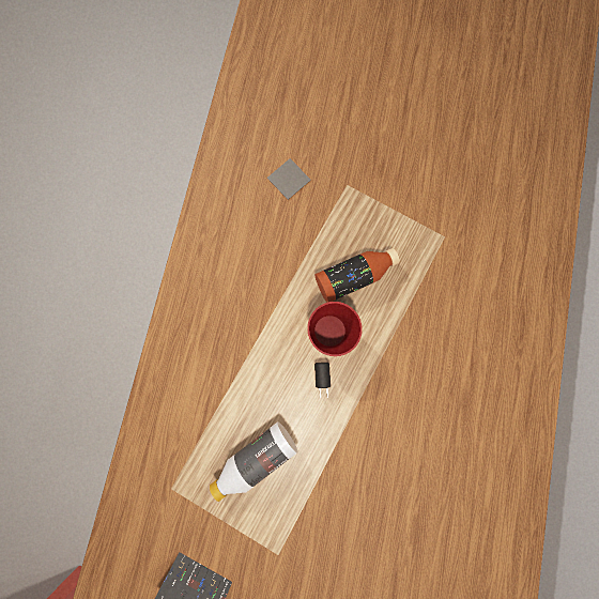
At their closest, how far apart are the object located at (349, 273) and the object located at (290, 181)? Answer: Roughly 6.4 in.
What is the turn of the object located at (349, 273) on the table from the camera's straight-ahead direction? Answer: Roughly 63 degrees.
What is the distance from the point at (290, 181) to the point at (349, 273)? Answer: Roughly 8.9 in.
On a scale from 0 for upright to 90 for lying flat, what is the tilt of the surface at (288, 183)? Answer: Roughly 90 degrees.
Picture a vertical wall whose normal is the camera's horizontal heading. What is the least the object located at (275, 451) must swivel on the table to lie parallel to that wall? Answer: Roughly 36 degrees.
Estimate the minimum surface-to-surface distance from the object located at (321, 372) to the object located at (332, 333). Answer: Roughly 0.9 in.
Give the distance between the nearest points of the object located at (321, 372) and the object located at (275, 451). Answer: Roughly 3.2 in.
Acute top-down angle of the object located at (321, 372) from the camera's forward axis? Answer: Roughly 6 degrees.
